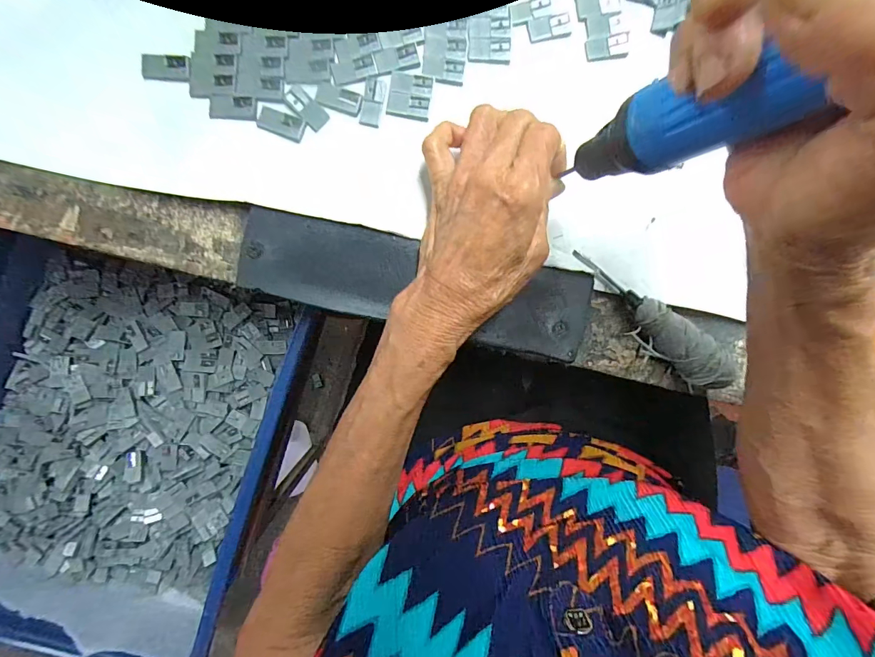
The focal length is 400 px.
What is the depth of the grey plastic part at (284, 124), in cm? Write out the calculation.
Edge pixels: (258, 115), (304, 132)
True size ≈ 3.0 cm
Size in pixels = √((304 - 258)² + (132 - 115)²) = 49 px
Depth = focal length × true size / size in pixels = 400 × 3.0 / 49 = 24.5 cm
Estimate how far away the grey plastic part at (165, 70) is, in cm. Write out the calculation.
Edge pixels: (141, 68), (189, 69)
True size ≈ 2.9 cm
Size in pixels = √((189 - 141)² + (69 - 68)²) = 48 px
Depth = focal length × true size / size in pixels = 400 × 2.9 / 48 = 24.2 cm
